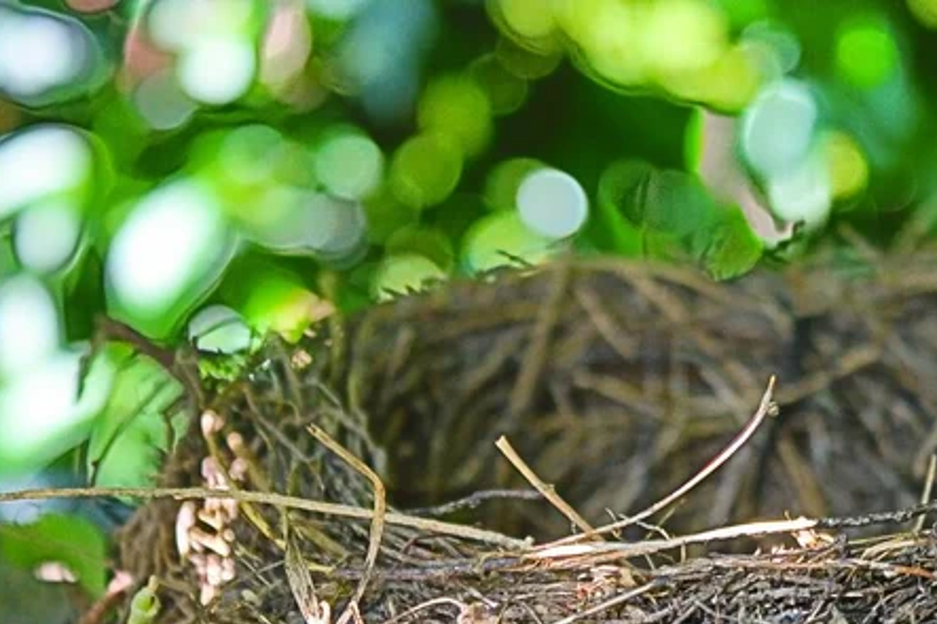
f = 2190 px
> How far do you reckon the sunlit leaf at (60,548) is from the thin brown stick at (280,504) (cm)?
5.3
